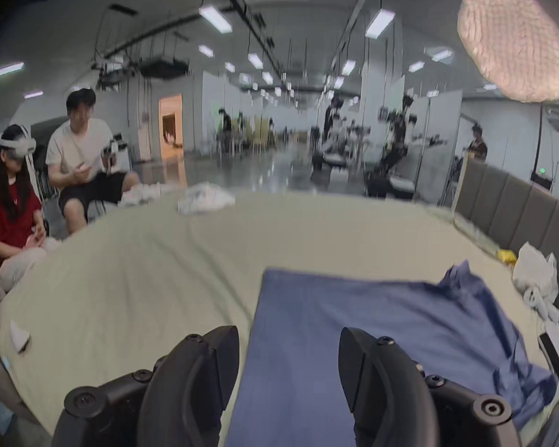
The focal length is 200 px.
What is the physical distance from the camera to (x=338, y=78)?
18.272 ft

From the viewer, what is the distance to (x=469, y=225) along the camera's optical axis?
2.455 feet

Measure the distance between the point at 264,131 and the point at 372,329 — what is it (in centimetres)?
682.4

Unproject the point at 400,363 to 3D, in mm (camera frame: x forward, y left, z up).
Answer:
(58, -48, -55)

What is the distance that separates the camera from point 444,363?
0.212 m

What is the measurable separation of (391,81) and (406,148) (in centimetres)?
389.7

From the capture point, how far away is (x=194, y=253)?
0.508m

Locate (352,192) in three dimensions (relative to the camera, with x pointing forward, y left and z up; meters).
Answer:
(2.826, -1.061, 0.474)

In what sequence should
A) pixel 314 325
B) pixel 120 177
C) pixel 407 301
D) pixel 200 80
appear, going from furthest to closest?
pixel 200 80, pixel 120 177, pixel 407 301, pixel 314 325

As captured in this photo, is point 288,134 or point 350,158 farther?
point 288,134

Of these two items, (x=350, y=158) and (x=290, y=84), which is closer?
(x=350, y=158)

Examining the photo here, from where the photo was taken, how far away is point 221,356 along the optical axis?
0.081 m

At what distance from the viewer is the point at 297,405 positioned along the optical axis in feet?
0.629

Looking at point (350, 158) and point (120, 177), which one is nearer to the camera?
point (120, 177)

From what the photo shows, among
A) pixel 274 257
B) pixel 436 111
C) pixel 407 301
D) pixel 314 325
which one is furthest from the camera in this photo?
pixel 436 111

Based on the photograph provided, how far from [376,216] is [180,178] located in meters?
3.916

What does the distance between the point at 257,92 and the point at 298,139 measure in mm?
2124

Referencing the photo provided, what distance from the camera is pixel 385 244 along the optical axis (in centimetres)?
57.8

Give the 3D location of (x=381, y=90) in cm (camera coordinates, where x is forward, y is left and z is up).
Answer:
(441.5, -271.8, 379.6)

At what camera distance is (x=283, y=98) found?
592.7cm

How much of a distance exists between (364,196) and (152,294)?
2787 mm

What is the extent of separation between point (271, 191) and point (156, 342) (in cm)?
85.0

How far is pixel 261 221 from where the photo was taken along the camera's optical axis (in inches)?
27.28
